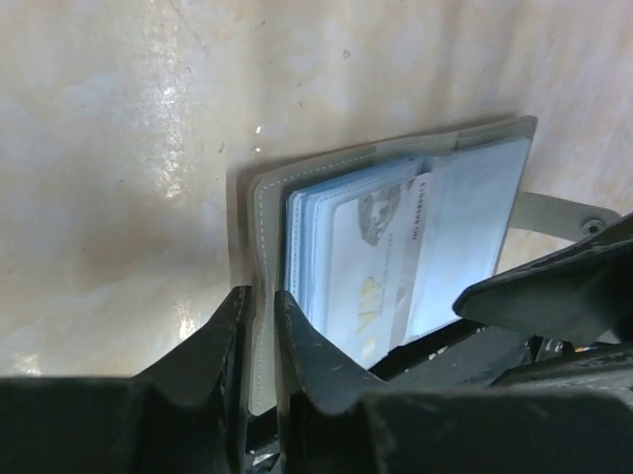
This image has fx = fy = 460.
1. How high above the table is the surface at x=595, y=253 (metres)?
roughly 0.071m
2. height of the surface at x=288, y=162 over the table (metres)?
roughly 0.000m
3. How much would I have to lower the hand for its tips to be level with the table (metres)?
roughly 0.016m
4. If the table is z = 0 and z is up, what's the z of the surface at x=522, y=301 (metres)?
roughly 0.060m
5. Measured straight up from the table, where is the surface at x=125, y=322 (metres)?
roughly 0.000m
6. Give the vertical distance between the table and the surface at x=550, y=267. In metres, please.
roughly 0.063m
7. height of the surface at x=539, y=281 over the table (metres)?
roughly 0.062m
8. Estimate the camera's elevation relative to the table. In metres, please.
roughly 0.119m
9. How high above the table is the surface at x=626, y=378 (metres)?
roughly 0.097m
